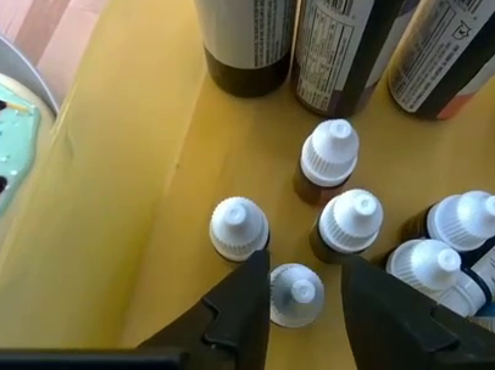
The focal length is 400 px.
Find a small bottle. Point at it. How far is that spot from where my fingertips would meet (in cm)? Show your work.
Where the fingertips would meet: at (314, 273), depth: about 11.0 cm
Small bottle: at (329, 150), depth: about 11.4 cm
Forward = object depth - fingertip depth = 11.4 - 11.0 = 0.4 cm
Right of the fingertips: about 0.5 cm
Down from the fingertips: about -3.5 cm
Total distance = sqrt(forward^2 + right^2 + down^2) = sqrt(0.4^2 + 0.5^2 + (-3.5)^2) = 3.6 cm
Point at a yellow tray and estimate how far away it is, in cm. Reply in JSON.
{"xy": [167, 146], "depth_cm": 15.4}
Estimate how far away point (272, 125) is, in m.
0.161
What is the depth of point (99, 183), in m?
0.108
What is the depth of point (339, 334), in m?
0.141
